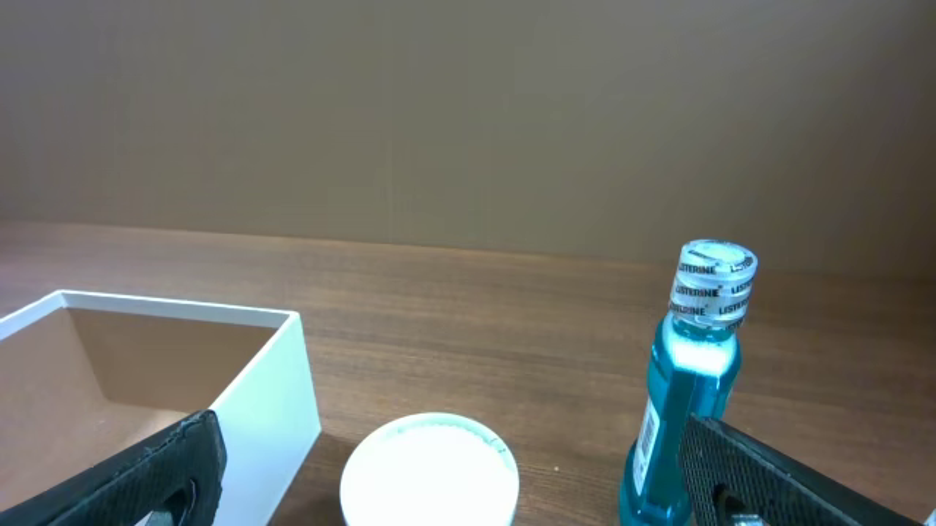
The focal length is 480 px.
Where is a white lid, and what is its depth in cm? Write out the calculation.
Pixel: (430, 468)
Edges: (344, 469), (516, 469)
Size in the image = 516 − 344 = 172 px
True size ≈ 8.0 cm
Depth = focal length × true size ÷ size in the image = 480 × 8.0 ÷ 172 = 22.3 cm
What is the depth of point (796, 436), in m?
0.342
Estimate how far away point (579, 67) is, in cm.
51.8
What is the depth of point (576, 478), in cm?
31.0
